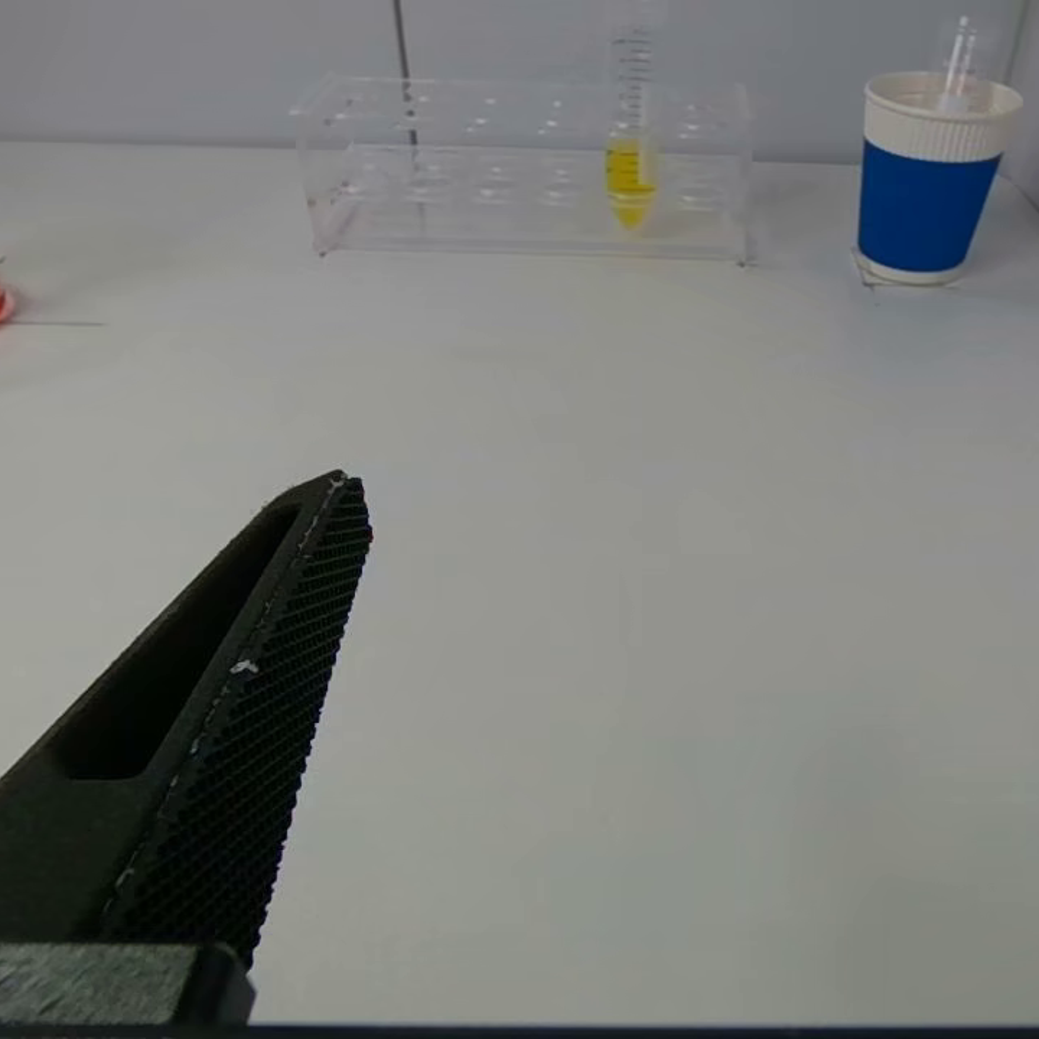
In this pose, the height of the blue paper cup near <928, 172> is 89 mm.
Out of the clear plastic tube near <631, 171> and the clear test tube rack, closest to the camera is the clear plastic tube.
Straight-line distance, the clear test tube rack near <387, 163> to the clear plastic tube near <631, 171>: 183 mm.
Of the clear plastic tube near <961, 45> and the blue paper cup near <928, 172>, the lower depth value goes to the blue paper cup.
